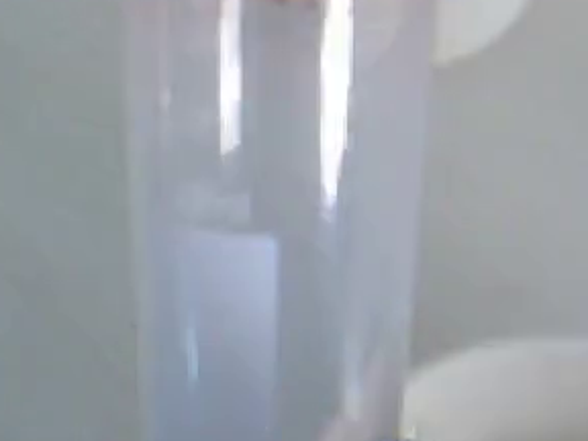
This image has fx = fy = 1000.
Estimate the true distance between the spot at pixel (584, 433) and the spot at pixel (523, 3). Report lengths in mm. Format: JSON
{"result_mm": 151}
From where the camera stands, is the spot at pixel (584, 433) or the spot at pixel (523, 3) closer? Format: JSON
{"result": "spot at pixel (584, 433)"}
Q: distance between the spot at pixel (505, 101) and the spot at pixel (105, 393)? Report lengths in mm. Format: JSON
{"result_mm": 171}
